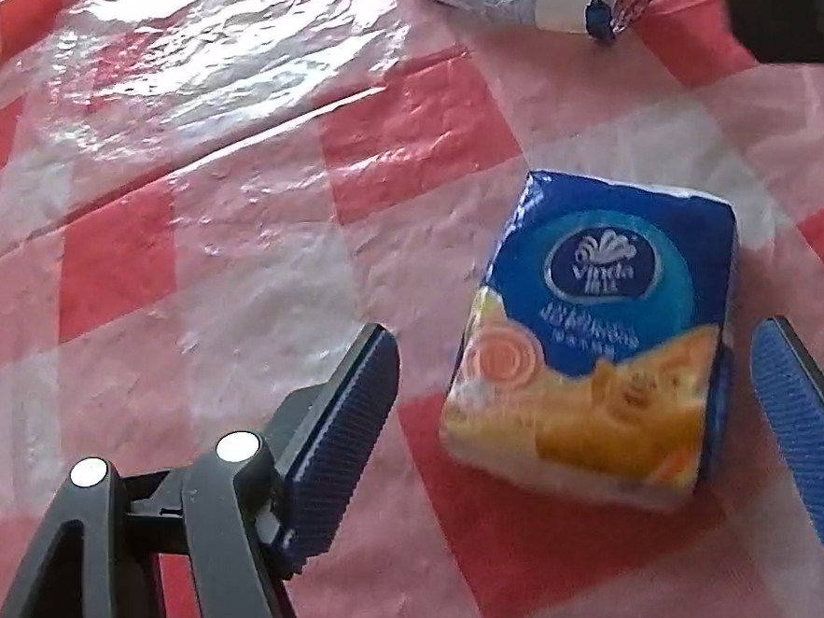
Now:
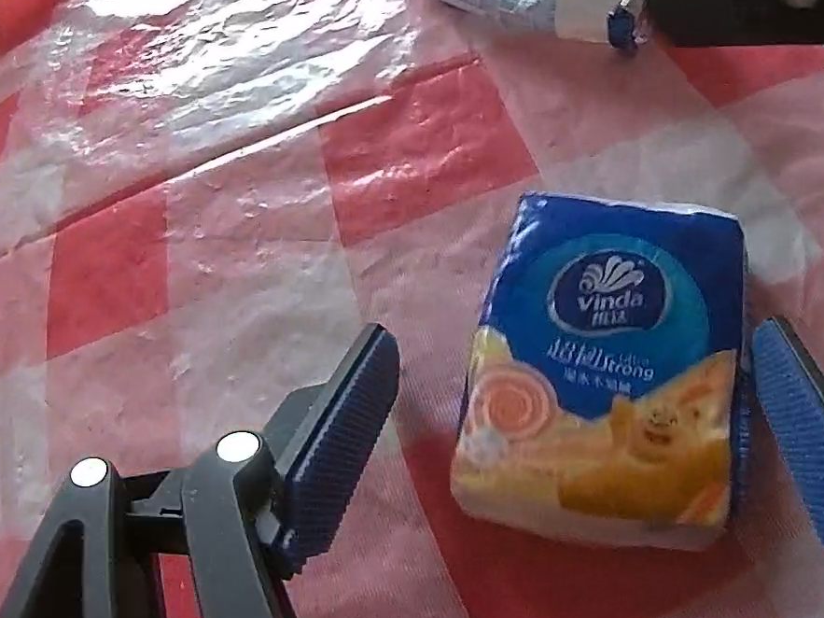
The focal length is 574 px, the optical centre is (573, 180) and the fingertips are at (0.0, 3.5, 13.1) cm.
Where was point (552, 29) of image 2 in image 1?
[534, 21]
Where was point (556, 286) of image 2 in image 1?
[553, 255]
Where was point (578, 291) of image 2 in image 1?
[573, 261]
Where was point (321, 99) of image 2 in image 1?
[318, 92]
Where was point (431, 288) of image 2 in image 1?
[423, 262]
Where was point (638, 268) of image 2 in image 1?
[631, 243]
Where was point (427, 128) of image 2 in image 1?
[419, 115]
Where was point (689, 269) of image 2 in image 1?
[679, 246]
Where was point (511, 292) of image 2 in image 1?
[511, 258]
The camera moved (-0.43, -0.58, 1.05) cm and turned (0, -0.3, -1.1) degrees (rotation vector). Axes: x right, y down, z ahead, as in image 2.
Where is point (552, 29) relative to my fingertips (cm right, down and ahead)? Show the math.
Same point in image 1: (534, 21)
Lens distortion: too large to triangulate
Estimated depth ≈ 17.7 cm
Right of the camera ≈ -0.7 cm
Down from the camera ≈ -4.8 cm
From the fingertips = (right, down, depth) − fingertips = (-0.7, -4.8, 17.7) − (0.0, 3.5, 13.1) = (-0.7, -8.3, 4.6) cm
Between the fingers? no
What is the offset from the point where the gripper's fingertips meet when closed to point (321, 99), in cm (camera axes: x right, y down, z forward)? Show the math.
Same point in image 1: (318, 92)
Lens distortion: too large to triangulate
Estimated depth ≈ 17.3 cm
Right of the camera ≈ -8.2 cm
Down from the camera ≈ -2.6 cm
From the fingertips = (right, down, depth) − fingertips = (-8.2, -2.6, 17.3) − (0.0, 3.5, 13.1) = (-8.2, -6.1, 4.2) cm
Between the fingers? no
